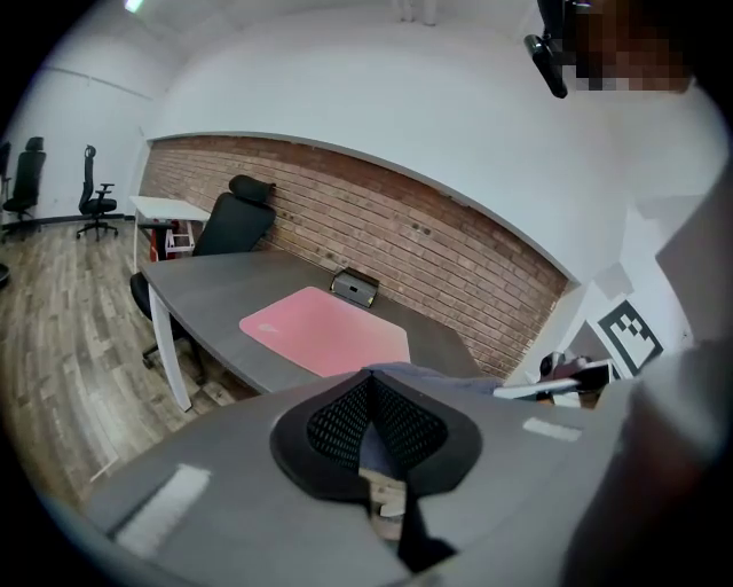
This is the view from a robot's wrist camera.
The surface at x=507, y=353 lies at a distance from the surface at x=432, y=406 of about 136.9 cm.
Judging by eye, the surface at x=317, y=177 is 91.6 cm from the camera.
The straight-line distance between the surface at x=313, y=300 and the surface at x=254, y=149 is 129.2 cm.
The photo places the surface at x=293, y=244 at a depth of 102.9 cm.
Seen from the camera, the surface at x=313, y=300 lies at a depth of 60.2 cm.
